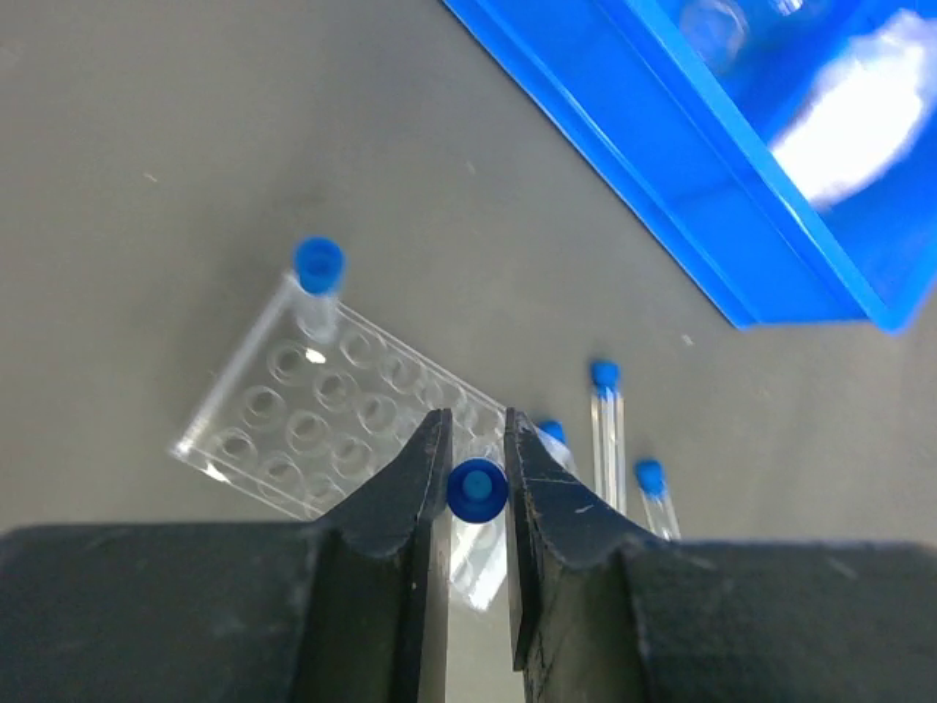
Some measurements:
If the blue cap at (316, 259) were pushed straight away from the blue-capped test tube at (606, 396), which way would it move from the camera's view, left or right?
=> Left.
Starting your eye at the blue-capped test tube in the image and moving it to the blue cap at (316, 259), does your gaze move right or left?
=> Left.
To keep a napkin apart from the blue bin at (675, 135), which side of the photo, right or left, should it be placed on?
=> Left.
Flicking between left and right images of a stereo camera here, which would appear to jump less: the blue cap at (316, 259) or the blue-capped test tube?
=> The blue-capped test tube.
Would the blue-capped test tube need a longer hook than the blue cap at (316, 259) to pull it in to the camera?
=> Yes.
